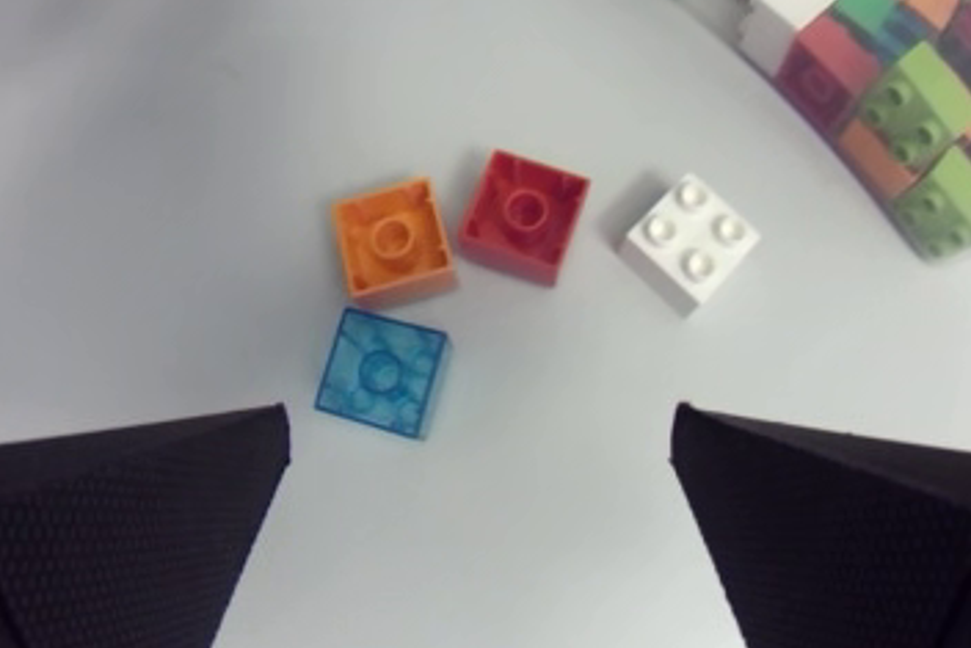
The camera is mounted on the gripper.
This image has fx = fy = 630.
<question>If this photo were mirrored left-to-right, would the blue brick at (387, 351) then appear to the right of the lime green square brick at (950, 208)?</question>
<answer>yes</answer>
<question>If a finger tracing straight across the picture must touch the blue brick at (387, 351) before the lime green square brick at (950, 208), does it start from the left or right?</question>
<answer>left</answer>
